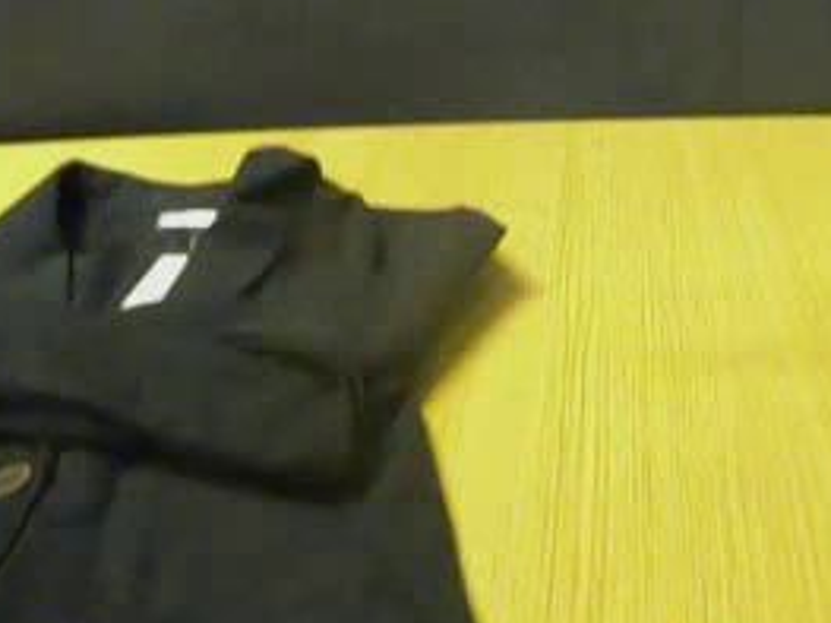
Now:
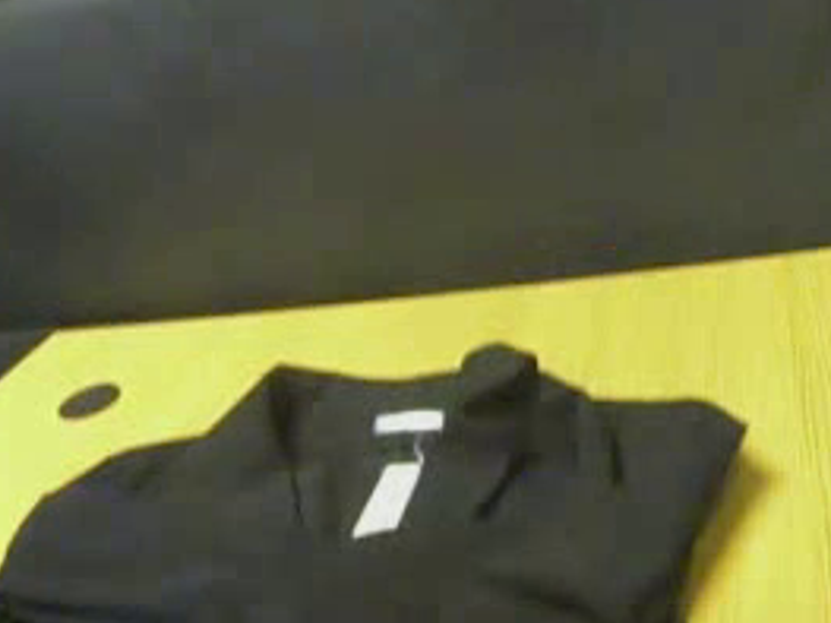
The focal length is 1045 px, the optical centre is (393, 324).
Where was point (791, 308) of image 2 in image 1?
[567, 167]
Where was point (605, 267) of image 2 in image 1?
[389, 119]
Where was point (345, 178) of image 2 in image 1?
[141, 17]
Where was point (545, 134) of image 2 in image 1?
out of view
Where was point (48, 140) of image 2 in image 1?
out of view
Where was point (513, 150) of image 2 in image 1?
out of view
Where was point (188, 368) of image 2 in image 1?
out of view
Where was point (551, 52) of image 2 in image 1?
out of view
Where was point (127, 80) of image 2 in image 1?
out of view
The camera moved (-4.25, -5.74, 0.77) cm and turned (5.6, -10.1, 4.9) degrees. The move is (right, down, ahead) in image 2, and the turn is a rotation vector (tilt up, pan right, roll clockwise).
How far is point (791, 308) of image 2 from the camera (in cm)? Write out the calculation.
In image 1: (567, 167)
Lens distortion: too large to triangulate
Depth ≈ 67.5 cm
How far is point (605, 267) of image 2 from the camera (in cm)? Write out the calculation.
In image 1: (389, 119)
Lens distortion: too large to triangulate
Depth ≈ 83.7 cm
